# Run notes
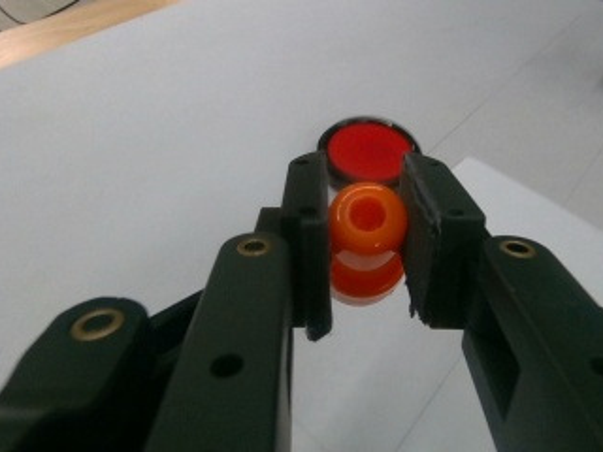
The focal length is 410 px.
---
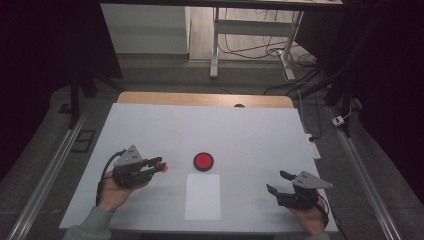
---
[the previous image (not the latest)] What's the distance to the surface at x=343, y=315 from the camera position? 20.7cm
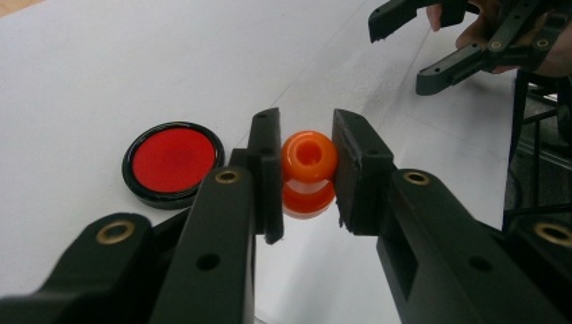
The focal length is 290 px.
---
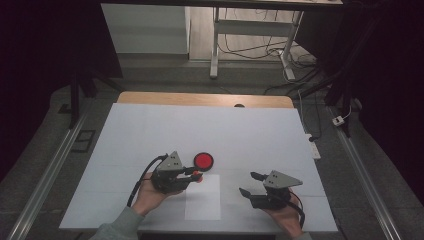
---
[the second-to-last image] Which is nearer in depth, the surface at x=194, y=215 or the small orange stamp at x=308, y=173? the surface at x=194, y=215
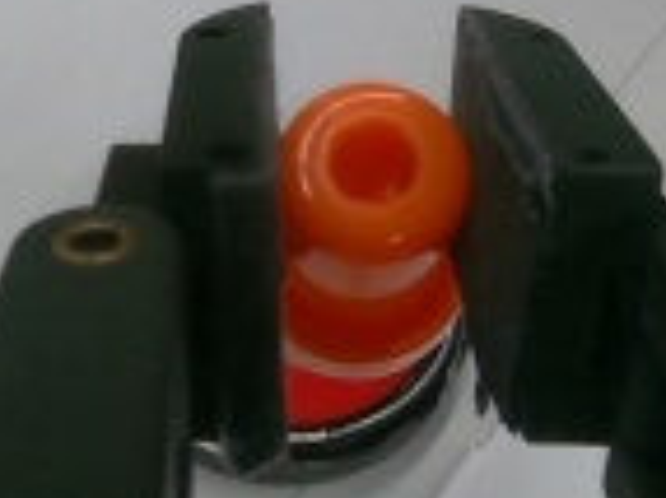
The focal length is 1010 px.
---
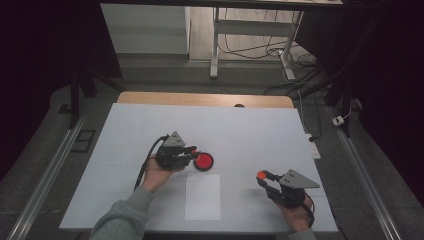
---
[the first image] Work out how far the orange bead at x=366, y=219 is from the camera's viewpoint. 10.5cm
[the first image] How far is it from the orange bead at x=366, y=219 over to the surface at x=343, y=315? 11.2cm
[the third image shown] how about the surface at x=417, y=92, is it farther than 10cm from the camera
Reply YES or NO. YES
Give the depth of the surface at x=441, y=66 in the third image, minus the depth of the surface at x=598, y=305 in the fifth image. 10.1cm
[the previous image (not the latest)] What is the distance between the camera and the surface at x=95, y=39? 22.6cm
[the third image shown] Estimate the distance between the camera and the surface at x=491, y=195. 22.6cm
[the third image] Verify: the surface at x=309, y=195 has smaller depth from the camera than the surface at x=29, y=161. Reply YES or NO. YES
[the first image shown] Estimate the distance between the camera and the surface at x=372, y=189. 10.4cm
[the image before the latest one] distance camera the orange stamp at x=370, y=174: 10.5cm
